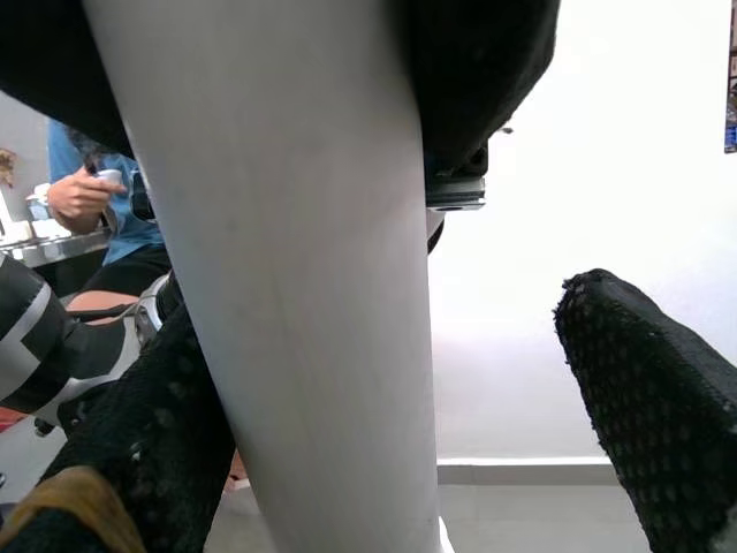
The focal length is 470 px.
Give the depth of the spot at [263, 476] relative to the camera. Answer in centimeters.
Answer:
Around 7.1 cm.
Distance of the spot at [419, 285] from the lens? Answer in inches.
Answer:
2.5 in, roughly.
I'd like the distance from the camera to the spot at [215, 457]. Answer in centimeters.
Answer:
Its depth is about 7.0 cm.
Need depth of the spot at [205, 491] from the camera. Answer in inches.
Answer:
Looks like 2.6 in.
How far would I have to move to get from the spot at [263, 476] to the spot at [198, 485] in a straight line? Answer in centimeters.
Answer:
Roughly 1.0 cm in a straight line.
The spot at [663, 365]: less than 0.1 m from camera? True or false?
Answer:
true
